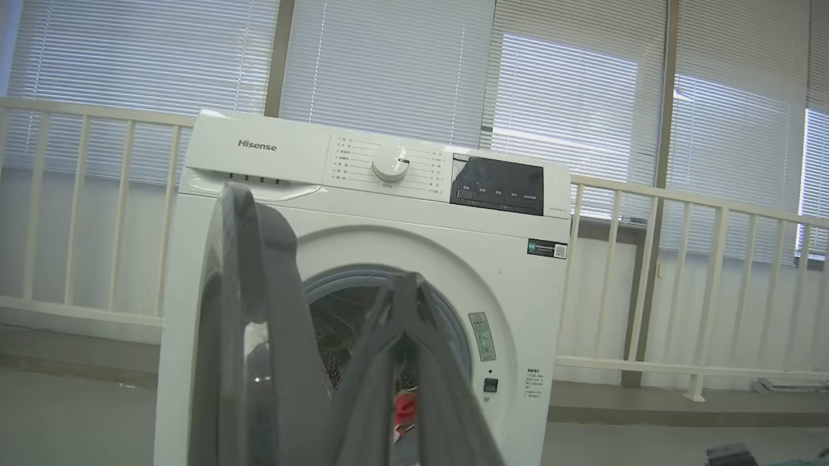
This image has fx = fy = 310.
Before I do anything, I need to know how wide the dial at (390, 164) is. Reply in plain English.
The width across the dial at (390, 164) works out to 5.4 cm.
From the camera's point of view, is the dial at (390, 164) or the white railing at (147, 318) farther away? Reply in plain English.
For the white railing at (147, 318) versus the dial at (390, 164), the deeper object is the white railing.
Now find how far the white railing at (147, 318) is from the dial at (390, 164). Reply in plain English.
The white railing at (147, 318) lies at a distance from the dial at (390, 164) of about 117.0 cm.
